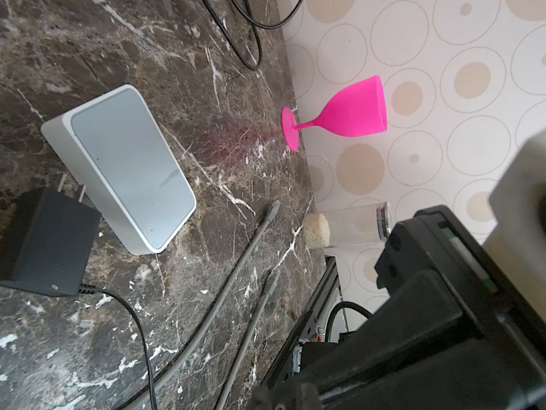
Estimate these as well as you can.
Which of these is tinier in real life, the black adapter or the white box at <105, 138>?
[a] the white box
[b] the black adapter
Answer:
[b]
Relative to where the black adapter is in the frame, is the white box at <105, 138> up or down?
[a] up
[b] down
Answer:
[a]
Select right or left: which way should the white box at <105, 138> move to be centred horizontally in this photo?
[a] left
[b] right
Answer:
[b]
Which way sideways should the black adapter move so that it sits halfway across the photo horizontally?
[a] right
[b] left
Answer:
[a]
